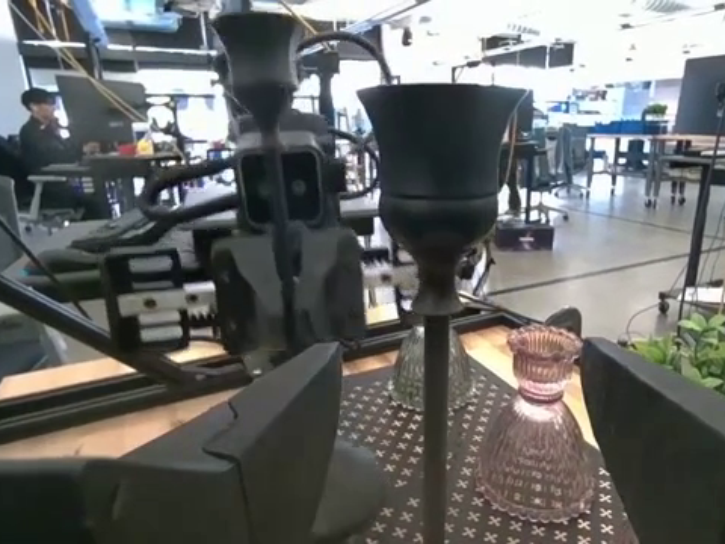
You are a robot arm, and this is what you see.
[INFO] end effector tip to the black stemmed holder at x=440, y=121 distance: 0.052 m
